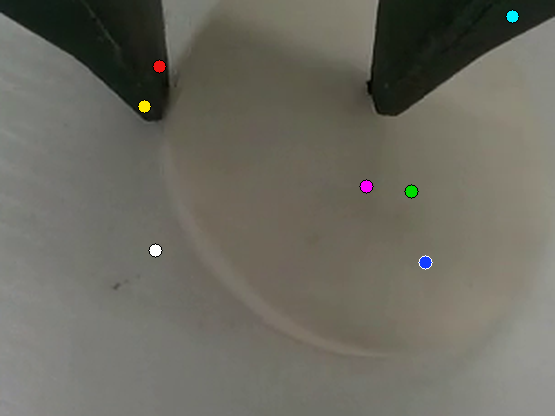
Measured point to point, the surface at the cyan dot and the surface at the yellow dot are 6.6cm apart.
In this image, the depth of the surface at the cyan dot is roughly 9.2cm.
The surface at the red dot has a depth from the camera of 13.0cm.
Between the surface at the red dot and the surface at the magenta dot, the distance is 4.9cm.
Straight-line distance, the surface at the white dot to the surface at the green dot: 5.5cm.
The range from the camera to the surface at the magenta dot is 14.9cm.
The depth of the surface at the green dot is 15.2cm.
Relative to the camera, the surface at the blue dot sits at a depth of 14.8cm.
